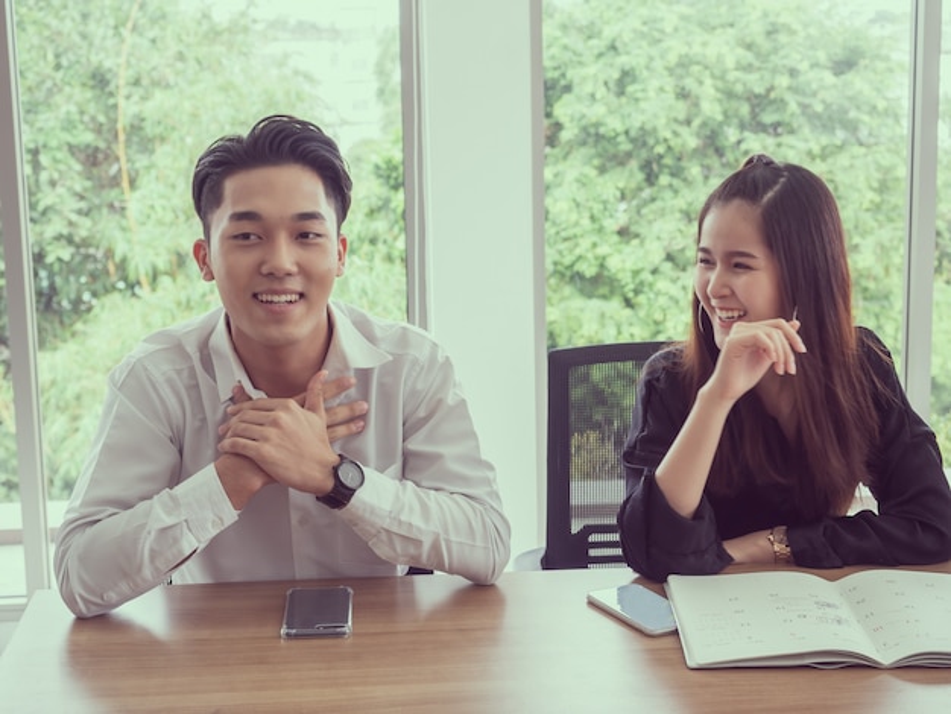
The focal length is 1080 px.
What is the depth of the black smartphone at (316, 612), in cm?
146.1
